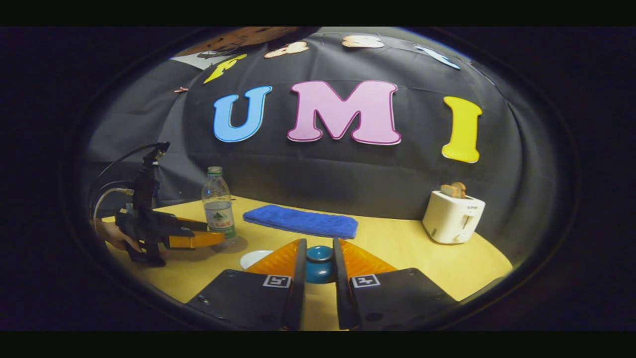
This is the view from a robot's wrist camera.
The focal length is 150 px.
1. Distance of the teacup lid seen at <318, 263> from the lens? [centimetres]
11.1 cm.
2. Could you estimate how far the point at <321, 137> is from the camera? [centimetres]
46.3 cm.
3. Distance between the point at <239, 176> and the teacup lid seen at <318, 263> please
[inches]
24.8 in.
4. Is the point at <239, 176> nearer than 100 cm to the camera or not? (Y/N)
Y.
